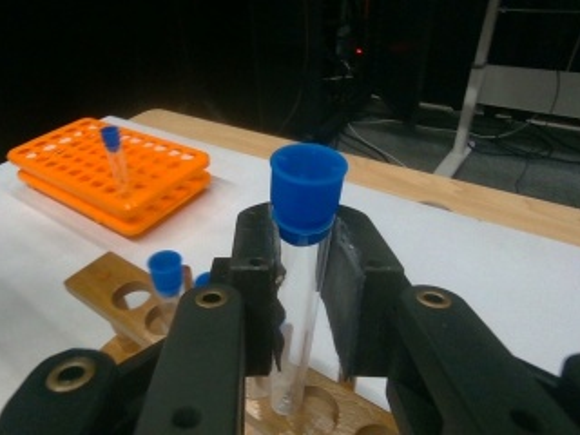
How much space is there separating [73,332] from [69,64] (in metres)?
1.15

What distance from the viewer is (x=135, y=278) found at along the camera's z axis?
230 mm

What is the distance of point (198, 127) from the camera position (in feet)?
2.14

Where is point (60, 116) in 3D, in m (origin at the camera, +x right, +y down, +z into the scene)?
(-0.716, -0.314, 1.170)

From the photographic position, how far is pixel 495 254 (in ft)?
1.19

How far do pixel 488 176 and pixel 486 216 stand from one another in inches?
50.66

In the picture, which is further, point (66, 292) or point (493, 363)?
point (66, 292)

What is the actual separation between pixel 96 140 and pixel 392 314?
501 millimetres

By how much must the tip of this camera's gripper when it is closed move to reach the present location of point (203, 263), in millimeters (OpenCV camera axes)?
(-81, 35, 250)

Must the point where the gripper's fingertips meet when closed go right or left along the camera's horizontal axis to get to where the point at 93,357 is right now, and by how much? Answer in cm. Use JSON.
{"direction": "left", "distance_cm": 3.0}

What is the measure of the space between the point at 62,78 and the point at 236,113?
782 mm

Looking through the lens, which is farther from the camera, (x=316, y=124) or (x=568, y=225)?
(x=316, y=124)

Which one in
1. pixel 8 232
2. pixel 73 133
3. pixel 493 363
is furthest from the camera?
pixel 73 133

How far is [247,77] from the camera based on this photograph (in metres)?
1.65

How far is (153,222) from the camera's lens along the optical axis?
39.1 cm

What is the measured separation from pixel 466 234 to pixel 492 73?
1365 millimetres

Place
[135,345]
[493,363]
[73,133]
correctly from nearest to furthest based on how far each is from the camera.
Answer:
[493,363]
[135,345]
[73,133]

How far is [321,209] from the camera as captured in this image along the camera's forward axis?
0.239 ft

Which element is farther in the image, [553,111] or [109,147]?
[553,111]

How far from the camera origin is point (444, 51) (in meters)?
1.96

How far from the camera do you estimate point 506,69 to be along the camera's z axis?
57.55 inches

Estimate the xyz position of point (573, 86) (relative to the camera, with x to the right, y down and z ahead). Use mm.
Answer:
(946, -441, 1388)

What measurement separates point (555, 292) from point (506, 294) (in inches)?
1.47

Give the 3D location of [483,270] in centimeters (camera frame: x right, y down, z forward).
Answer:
(16.3, 4.5, 34.6)

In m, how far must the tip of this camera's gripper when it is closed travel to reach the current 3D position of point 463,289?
0.26

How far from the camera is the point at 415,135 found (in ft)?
6.32

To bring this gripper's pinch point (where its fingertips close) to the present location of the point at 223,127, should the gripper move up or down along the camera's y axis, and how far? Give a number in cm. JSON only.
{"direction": "up", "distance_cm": 15.8}
